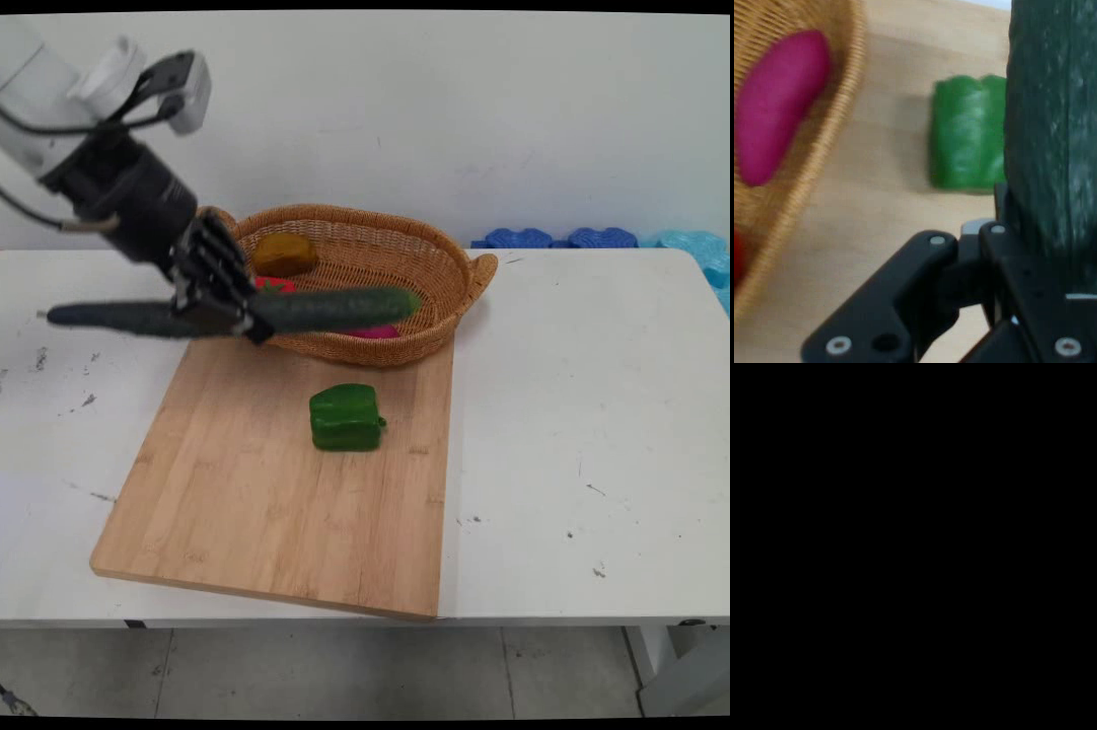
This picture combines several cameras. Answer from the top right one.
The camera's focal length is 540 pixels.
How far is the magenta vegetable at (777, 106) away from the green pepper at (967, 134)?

13.0cm

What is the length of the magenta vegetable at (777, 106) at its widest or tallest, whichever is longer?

It measures roughly 10.8cm.

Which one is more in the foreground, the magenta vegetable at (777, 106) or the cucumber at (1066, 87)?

That would be the cucumber.

